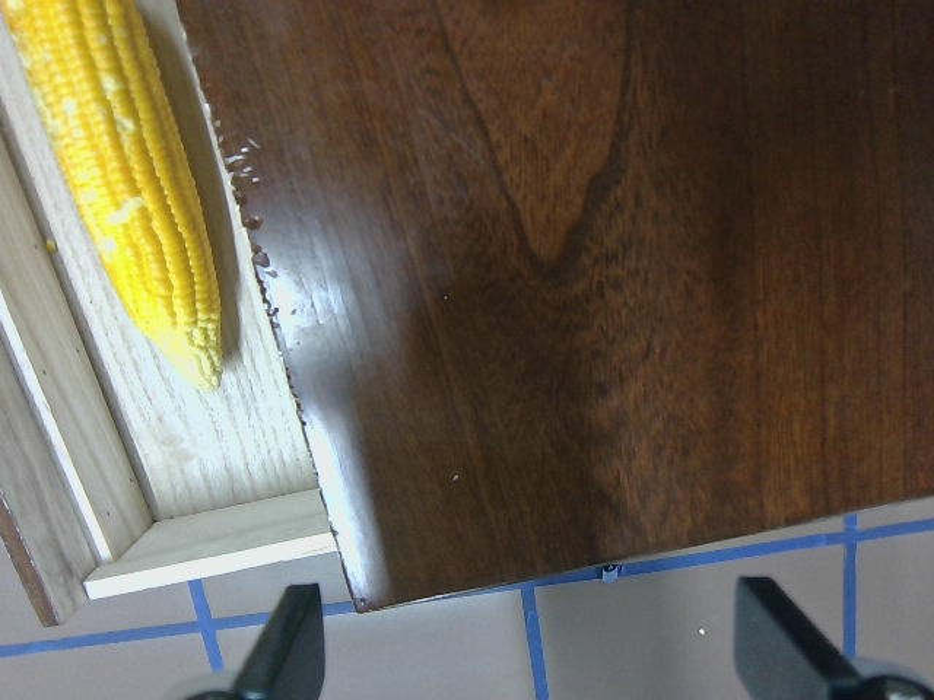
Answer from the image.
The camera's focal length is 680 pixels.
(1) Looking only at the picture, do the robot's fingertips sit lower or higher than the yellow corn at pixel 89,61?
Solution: Lower
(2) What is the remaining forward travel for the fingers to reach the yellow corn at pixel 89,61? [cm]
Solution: 11.1 cm
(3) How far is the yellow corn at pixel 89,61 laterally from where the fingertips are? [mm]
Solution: Left: 157 mm
